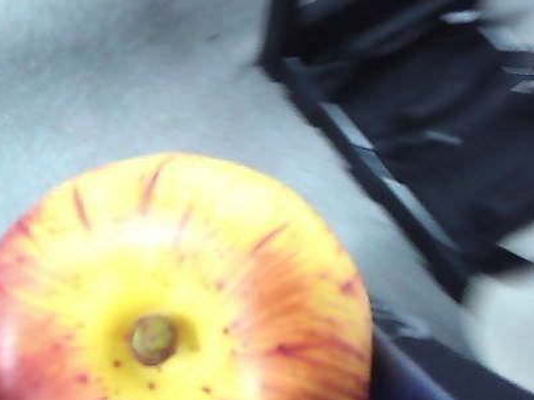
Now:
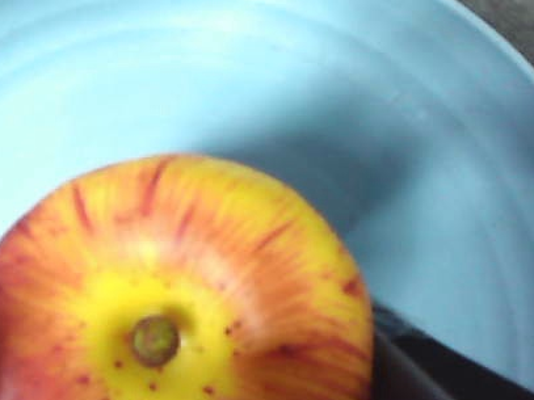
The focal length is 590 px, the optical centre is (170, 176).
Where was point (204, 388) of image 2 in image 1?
moved
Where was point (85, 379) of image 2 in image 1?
moved
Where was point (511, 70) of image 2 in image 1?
out of view
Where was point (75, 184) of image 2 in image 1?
moved
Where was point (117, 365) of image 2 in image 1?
moved
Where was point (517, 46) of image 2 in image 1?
out of view
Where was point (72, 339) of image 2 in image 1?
moved
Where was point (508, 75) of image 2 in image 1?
out of view
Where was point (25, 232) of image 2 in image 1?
moved
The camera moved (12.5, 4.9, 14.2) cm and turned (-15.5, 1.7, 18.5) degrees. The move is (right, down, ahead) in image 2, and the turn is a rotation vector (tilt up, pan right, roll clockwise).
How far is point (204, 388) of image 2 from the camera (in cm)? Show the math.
Same point in image 1: it moved, so can't triangulate
Depth ≈ 7.8 cm
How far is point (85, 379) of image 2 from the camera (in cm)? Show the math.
Same point in image 1: it moved, so can't triangulate
Depth ≈ 7.8 cm
